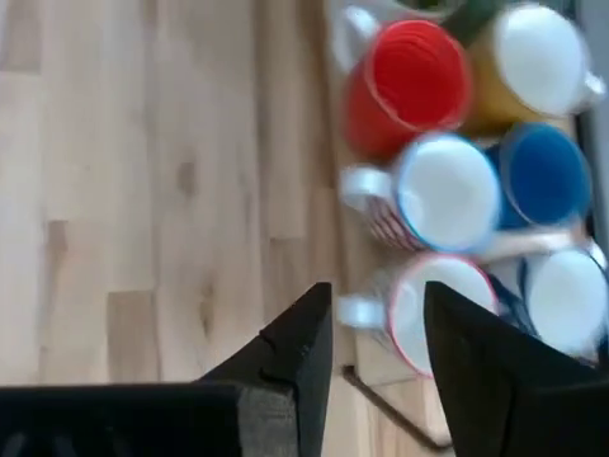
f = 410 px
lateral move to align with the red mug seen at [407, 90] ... Right: 3.8 centimetres
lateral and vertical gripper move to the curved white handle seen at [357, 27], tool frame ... Left: 0.2 centimetres; up: 8.9 centimetres
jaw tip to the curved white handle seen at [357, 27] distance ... 25.4 centimetres
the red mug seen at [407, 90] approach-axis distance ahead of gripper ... 24.1 centimetres
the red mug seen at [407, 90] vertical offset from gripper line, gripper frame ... Up: 4.5 centimetres
